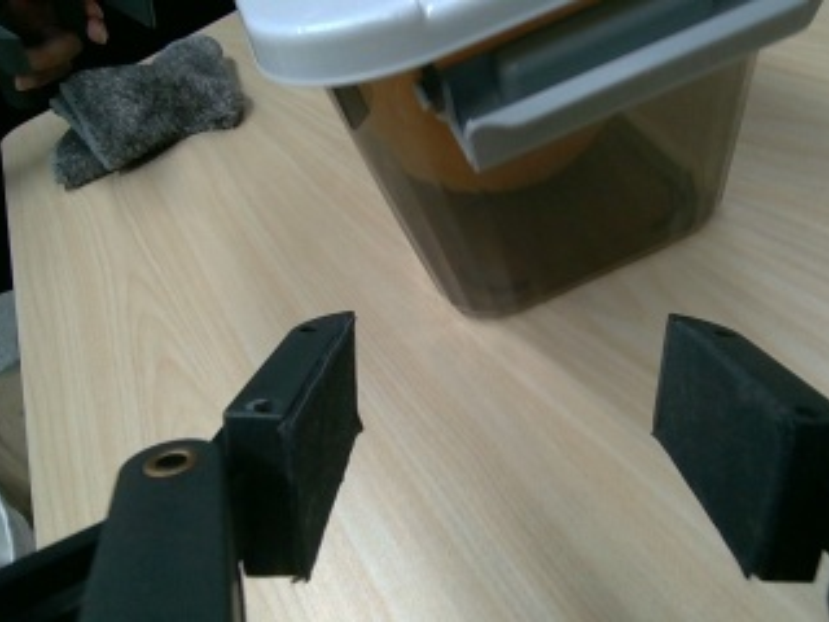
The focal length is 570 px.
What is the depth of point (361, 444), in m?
0.21
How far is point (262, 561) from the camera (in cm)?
7.3
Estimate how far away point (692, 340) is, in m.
0.09
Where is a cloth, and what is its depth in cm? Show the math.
Pixel: (143, 104)
Opposite edges: (126, 66), (157, 153)
Apparent span = sqrt((157 - 126)**2 + (153 - 66)**2) = 92 px
Real span ~ 6.3 cm
Distance from the camera = focal length * real span / apparent span = 570 * 6.3 / 92 = 39.0 cm
